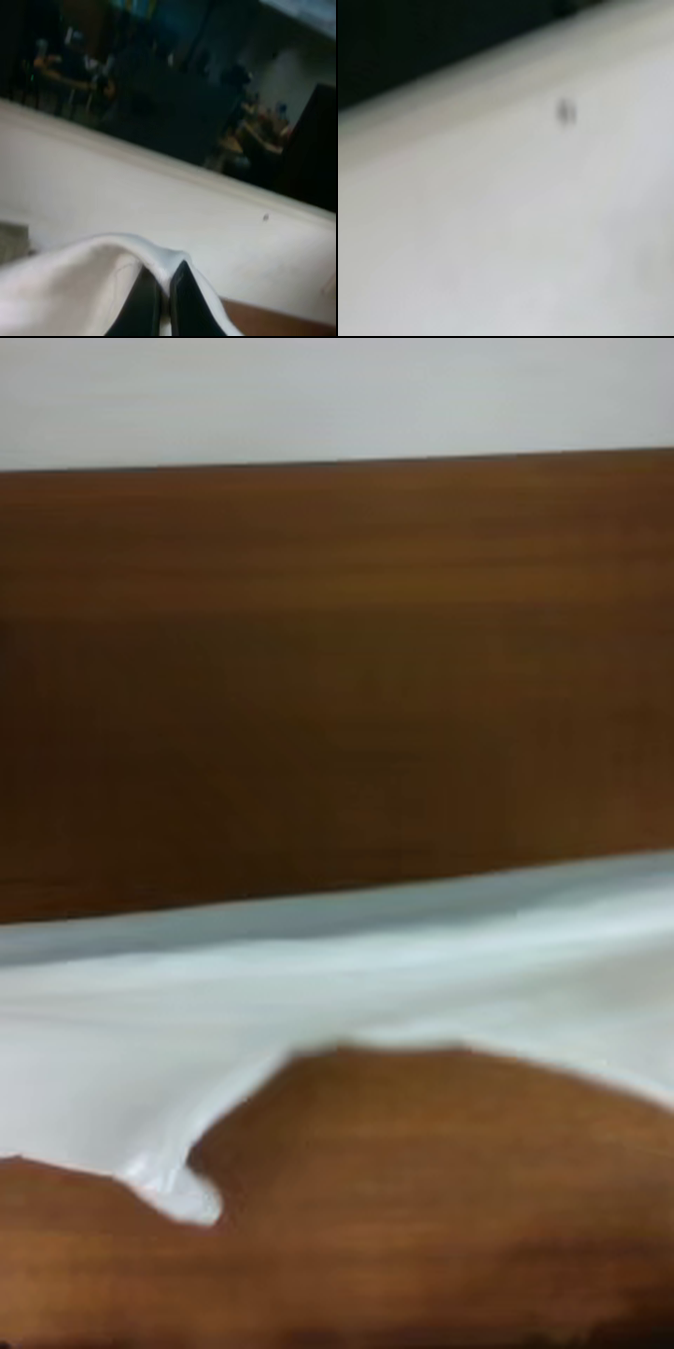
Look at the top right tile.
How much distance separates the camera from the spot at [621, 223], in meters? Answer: 0.786 m
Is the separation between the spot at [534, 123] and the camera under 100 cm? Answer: yes
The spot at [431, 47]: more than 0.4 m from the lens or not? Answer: yes
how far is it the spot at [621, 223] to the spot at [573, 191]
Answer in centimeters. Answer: 6.5 cm
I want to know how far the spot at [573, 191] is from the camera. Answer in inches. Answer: 30.1 in
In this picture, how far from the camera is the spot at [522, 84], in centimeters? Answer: 70.8 cm
